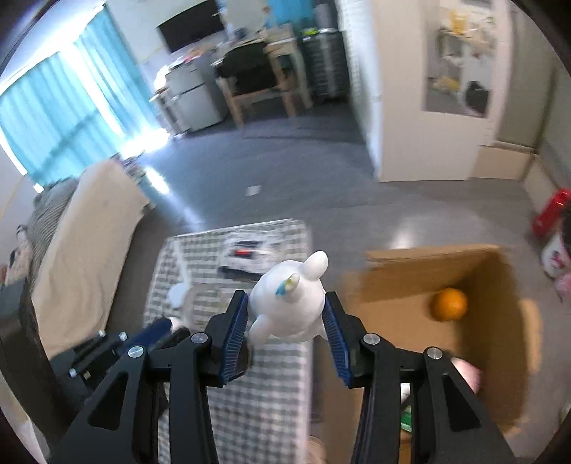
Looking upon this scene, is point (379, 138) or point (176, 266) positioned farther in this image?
point (379, 138)

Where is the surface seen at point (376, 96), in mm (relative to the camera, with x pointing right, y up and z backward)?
(397, 630, -756)

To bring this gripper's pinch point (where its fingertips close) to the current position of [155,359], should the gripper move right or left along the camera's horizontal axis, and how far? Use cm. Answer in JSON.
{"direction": "left", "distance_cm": 4.9}

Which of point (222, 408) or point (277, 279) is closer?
point (277, 279)

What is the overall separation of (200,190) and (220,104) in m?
1.210

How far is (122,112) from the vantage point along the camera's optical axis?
7.158 feet

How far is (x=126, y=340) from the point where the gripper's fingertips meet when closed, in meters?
0.141

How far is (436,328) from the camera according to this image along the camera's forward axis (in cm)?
29.6

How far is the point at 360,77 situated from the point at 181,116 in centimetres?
189.8

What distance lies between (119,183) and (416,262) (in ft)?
5.329

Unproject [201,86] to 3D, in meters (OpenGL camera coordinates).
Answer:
(-0.827, 1.505, -1.663)

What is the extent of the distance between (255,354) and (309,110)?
1976mm

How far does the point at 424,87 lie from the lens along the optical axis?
60.0 cm

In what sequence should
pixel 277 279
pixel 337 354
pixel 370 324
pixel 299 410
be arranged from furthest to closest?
pixel 370 324 → pixel 299 410 → pixel 277 279 → pixel 337 354

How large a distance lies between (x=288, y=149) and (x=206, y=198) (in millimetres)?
659

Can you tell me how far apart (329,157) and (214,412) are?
4.501ft

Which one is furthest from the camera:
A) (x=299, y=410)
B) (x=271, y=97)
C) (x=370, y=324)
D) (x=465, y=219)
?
(x=271, y=97)

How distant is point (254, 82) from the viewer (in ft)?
4.163

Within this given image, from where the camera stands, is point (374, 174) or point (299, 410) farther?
point (374, 174)

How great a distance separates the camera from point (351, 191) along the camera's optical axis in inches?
43.85

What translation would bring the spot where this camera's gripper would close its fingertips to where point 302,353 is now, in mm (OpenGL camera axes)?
(24, -137, -176)

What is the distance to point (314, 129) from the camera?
153.2cm

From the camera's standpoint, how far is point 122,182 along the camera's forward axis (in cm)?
116.6

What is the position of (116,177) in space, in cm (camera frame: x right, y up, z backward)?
(-113.4, 42.0, -111.3)

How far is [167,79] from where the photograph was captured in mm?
1543

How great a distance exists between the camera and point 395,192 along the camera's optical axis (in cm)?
104.3

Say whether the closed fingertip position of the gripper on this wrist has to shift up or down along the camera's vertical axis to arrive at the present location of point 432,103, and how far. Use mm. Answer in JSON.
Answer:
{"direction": "up", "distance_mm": 622}
